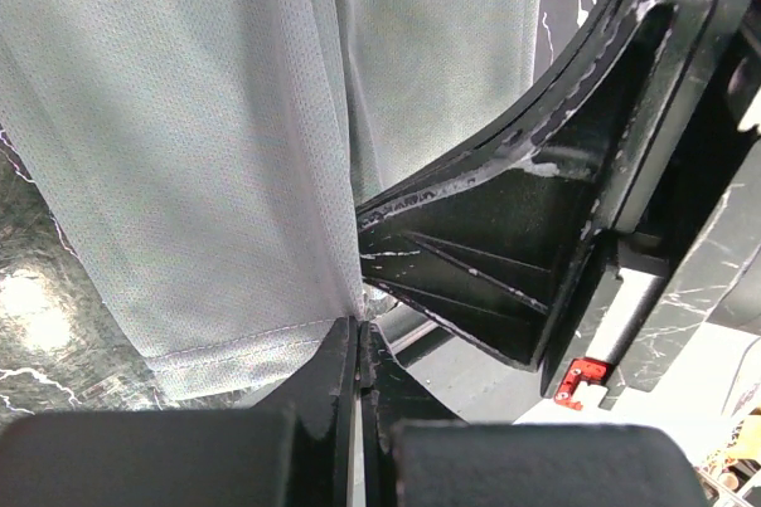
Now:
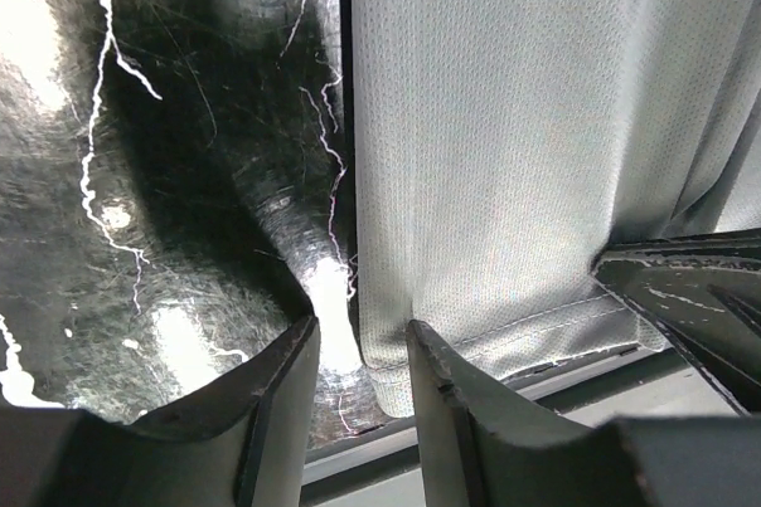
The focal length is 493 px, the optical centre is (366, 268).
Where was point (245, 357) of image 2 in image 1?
[36, 374]
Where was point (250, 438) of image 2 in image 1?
on the gripper
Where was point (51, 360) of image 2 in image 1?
out of view
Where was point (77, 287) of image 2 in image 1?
out of view
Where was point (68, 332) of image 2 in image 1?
out of view
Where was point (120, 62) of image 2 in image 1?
out of view
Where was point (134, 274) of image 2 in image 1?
out of view
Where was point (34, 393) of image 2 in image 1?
out of view
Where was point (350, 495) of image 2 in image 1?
hidden
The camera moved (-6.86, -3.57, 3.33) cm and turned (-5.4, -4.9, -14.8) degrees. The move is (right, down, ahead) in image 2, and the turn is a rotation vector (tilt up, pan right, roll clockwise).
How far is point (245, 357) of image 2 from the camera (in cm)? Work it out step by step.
Same point in image 1: (36, 374)
Lens distortion: small
With the camera's turn undone = (36, 374) rotated by (5.4, 4.9, 14.8) degrees = (87, 246)
Parallax in x = 87 - 245 = -158 px
Pixels from centre = 87 - 366 = -279 px
Depth = (focal length × move right - pixels from centre × move ahead) / parallax = (493 × (-6.86) - (-279) × 3.33) / (-158) = (-3381.98 - (-929.07)) / (-158) = -2452.91 / (-158) = 15.5 cm
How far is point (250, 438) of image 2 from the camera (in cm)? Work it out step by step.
Same point in image 1: it moves with the camera, so can't triangulate
Depth ≈ 7.0 cm
